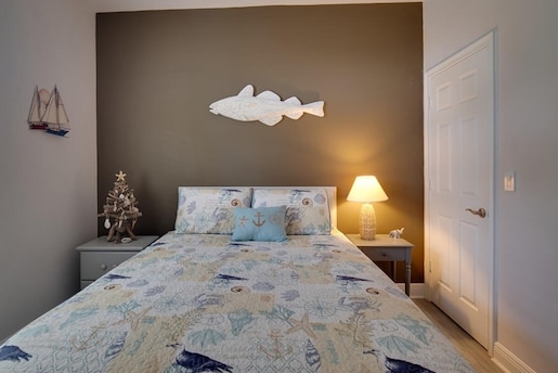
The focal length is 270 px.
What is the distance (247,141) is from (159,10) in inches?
61.6

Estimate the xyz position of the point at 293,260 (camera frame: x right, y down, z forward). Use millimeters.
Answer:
(77, 439, 1652)

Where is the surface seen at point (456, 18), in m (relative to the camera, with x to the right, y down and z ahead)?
(1.36, -1.30, 2.09)

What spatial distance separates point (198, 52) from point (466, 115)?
7.76 feet

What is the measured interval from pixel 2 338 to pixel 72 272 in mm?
653

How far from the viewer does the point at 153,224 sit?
265cm

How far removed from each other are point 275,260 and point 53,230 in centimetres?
181

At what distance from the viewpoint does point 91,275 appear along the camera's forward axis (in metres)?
2.17

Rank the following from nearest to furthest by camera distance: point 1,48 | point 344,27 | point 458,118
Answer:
point 1,48
point 458,118
point 344,27

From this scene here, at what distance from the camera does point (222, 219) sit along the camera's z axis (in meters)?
2.28

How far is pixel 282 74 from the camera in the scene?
8.46 ft

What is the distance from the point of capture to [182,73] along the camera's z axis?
2549mm

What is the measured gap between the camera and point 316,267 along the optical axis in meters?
1.54

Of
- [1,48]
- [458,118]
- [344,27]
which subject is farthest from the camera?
[344,27]

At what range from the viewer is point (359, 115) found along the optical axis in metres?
2.62

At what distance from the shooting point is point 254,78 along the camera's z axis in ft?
8.44

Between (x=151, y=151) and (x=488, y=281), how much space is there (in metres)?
2.91

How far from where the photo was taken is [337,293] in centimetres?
123

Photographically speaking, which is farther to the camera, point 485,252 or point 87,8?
point 87,8

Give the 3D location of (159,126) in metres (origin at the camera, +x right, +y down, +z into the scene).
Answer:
(-1.19, -0.60, 2.58)

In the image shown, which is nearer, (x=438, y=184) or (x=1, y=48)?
(x=1, y=48)

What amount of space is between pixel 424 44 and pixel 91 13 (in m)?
3.23
